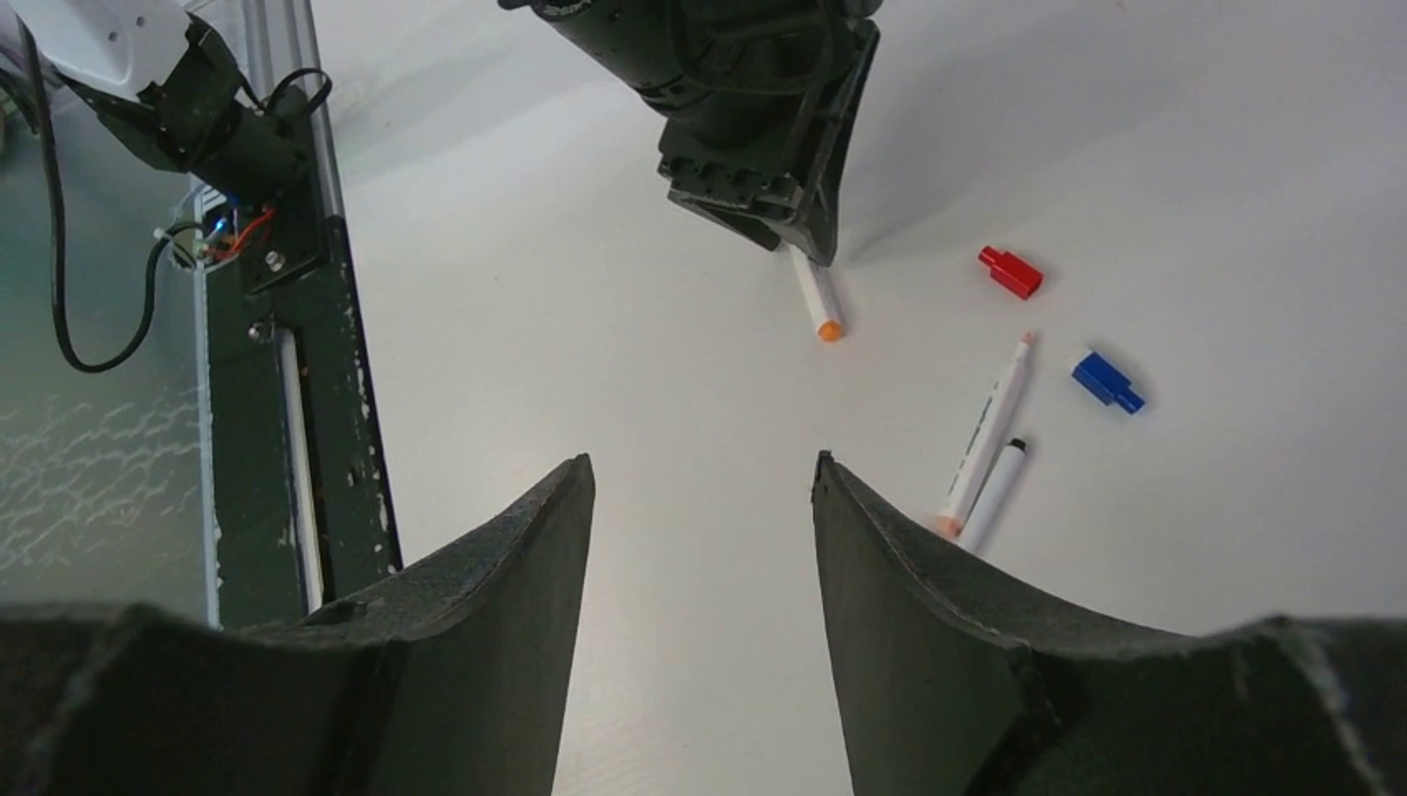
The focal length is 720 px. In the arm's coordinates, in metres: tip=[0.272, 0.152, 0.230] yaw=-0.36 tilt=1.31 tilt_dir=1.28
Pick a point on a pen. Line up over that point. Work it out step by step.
Pen: at (984, 443)
Going straight down, the gripper lands at: (819, 607)
Error right in the image ≈ 0.085 m
Error up in the image ≈ 0.072 m
Image right, in the arm's axes = (cos(yaw), sin(yaw)) = (cos(-0.36), sin(-0.36)) = (0.936, -0.352)
Image up, in the arm's axes = (-sin(yaw), cos(yaw)) = (0.352, 0.936)
Move = error right × image right + error up × image up = 0.085 × (0.936, -0.352) + 0.072 × (0.352, 0.936) = (0.105, 0.037) m
New position = tip + move = (0.272, 0.152) + (0.105, 0.037) = (0.377, 0.189) m
Distance to move = √(0.105² + 0.037²) = 0.111 m
Lined up before moving (within 0.02 m)? 0.111 ≥ 0.02, so no
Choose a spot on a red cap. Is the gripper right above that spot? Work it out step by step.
Red cap: at (1012, 272)
Going straight down, the gripper lands at: (819, 607)
Error right in the image ≈ 0.112 m
Error up in the image ≈ 0.162 m
Image right, in the arm's axes = (cos(yaw), sin(yaw)) = (cos(-0.36), sin(-0.36)) = (0.936, -0.352)
Image up, in the arm's axes = (-sin(yaw), cos(yaw)) = (0.352, 0.936)
Move = error right × image right + error up × image up = 0.112 × (0.936, -0.352) + 0.162 × (0.352, 0.936) = (0.162, 0.112) m
New position = tip + move = (0.272, 0.152) + (0.162, 0.112) = (0.434, 0.264) m
Distance to move = √(0.162² + 0.112²) = 0.197 m
Lined up (within 0.02 m)? 0.197 ≥ 0.02, so no
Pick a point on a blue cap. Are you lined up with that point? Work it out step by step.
Blue cap: at (1097, 373)
Going straight down, the gripper lands at: (819, 607)
Error right in the image ≈ 0.140 m
Error up in the image ≈ 0.101 m
Image right, in the arm's axes = (cos(yaw), sin(yaw)) = (cos(-0.36), sin(-0.36)) = (0.936, -0.352)
Image up, in the arm's axes = (-sin(yaw), cos(yaw)) = (0.352, 0.936)
Move = error right × image right + error up × image up = 0.140 × (0.936, -0.352) + 0.101 × (0.352, 0.936) = (0.167, 0.045) m
New position = tip + move = (0.272, 0.152) + (0.167, 0.045) = (0.439, 0.197) m
Distance to move = √(0.167² + 0.045²) = 0.173 m
Lined up (within 0.02 m)? 0.173 ≥ 0.02, so no
